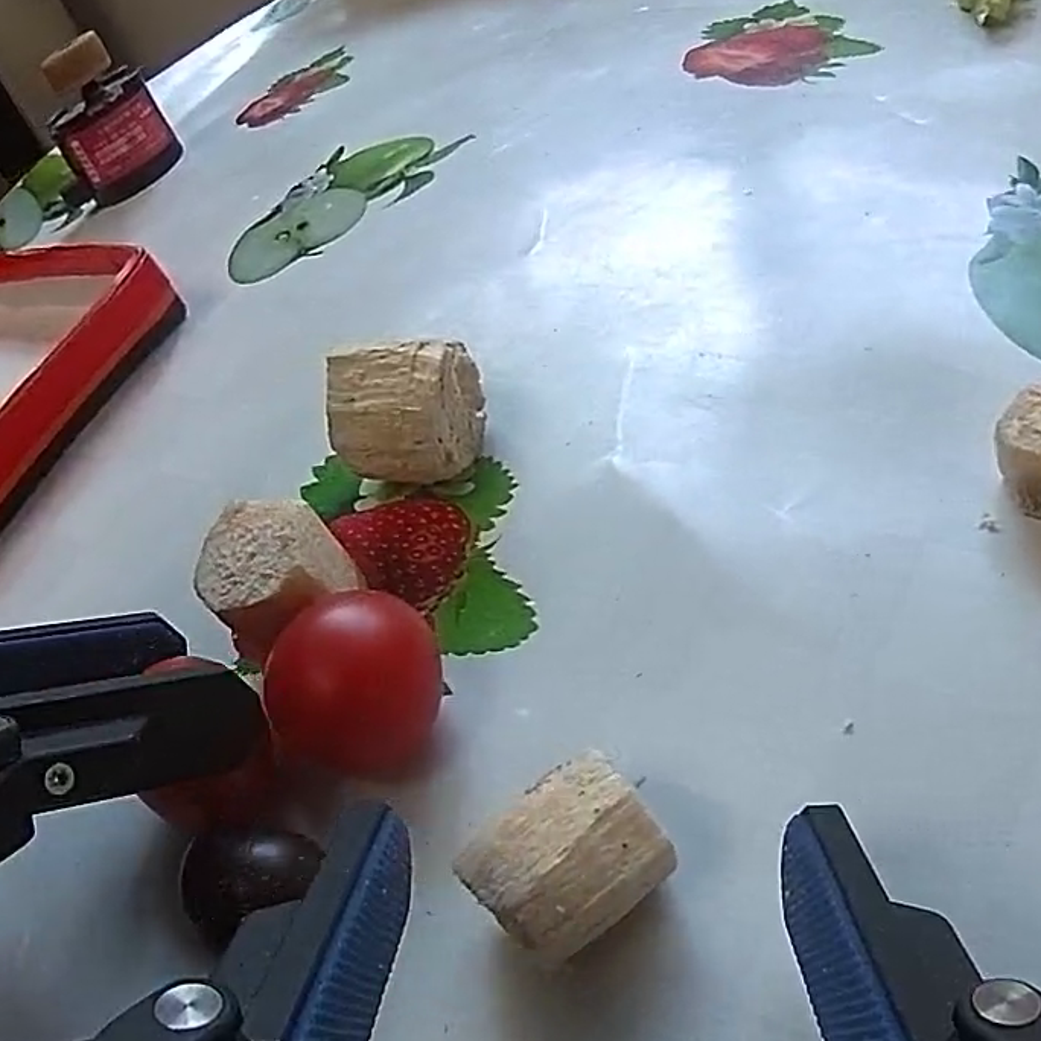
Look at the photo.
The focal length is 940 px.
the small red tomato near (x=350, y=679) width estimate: 1.2in
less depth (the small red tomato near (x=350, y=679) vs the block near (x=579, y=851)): the block
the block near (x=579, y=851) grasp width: 1.0in
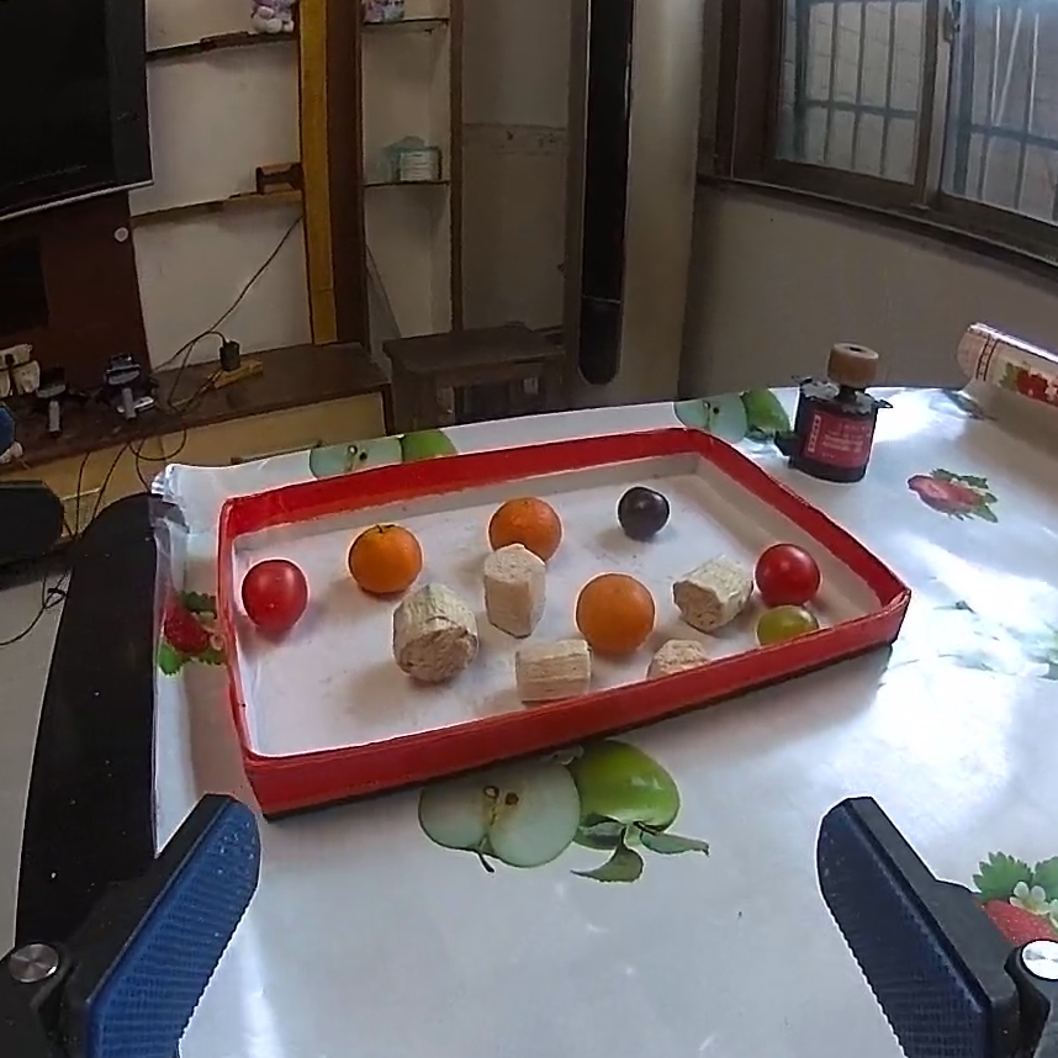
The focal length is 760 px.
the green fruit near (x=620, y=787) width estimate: 1.5in
